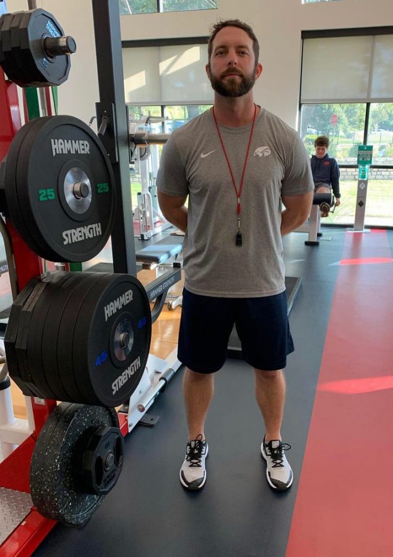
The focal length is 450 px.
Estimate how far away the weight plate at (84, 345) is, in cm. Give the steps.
Edges: (83, 272), (82, 403)
Real size ~ 33.8 cm
Size in pixels = sqrt((83 - 82)**2 + (403 - 272)**2) = 131 px
Depth = focal length * real size / size in pixels = 450 * 33.8 / 131 = 116.1 cm
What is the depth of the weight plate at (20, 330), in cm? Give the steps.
Edges: (30, 280), (29, 396)
Real size ~ 30.7 cm
Size in pixels = sqrt((30 - 29)**2 + (396 - 280)**2) = 116 px
Depth = focal length * real size / size in pixels = 450 * 30.7 / 116 = 119.1 cm
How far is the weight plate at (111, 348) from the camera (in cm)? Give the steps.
Edges: (109, 273), (118, 406)
Real size ~ 37.2 cm
Size in pixels = sqrt((118 - 109)**2 + (406 - 273)**2) = 133 px
Depth = focal length * real size / size in pixels = 450 * 37.2 / 133 = 125.9 cm
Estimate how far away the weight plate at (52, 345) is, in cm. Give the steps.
Edges: (52, 272), (47, 400)
Real size ~ 33.4 cm
Size in pixels = sqrt((52 - 47)**2 + (400 - 272)**2) = 128 px
Depth = focal length * real size / size in pixels = 450 * 33.4 / 128 = 117.4 cm
